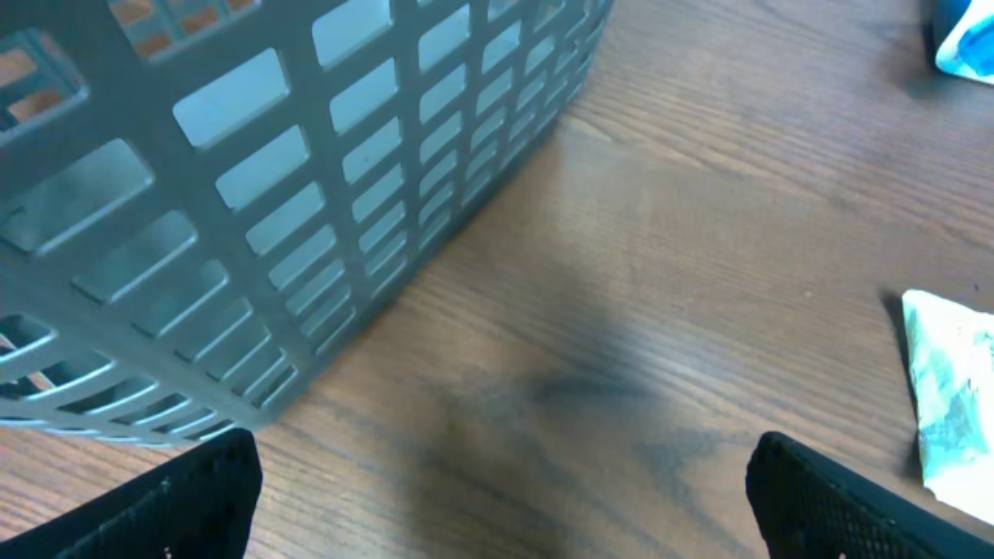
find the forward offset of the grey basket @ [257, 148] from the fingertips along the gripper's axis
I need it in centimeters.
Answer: 5.5 cm.
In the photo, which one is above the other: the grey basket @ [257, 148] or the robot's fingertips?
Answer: The grey basket @ [257, 148].
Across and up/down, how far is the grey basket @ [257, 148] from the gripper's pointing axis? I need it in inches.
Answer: Left 2.4 in, up 1.8 in.
